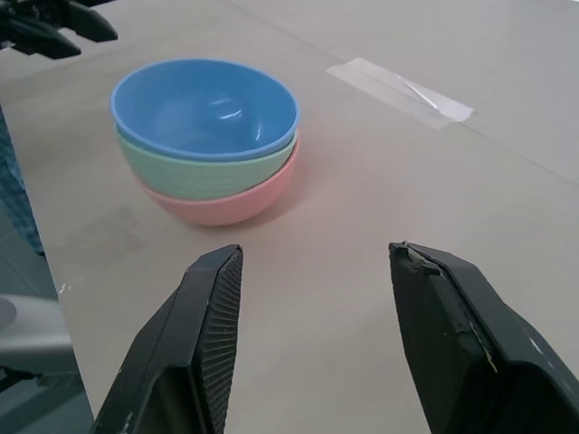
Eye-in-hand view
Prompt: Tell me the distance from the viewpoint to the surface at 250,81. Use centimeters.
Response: About 30.2 centimeters

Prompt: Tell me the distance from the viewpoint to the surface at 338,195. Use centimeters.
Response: About 31.5 centimeters

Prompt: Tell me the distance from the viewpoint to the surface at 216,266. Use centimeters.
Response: About 8.0 centimeters

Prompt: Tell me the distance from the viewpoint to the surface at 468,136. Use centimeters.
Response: About 36.2 centimeters

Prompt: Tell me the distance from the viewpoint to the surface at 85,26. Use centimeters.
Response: About 36.4 centimeters

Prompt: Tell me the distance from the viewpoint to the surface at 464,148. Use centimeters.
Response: About 34.9 centimeters

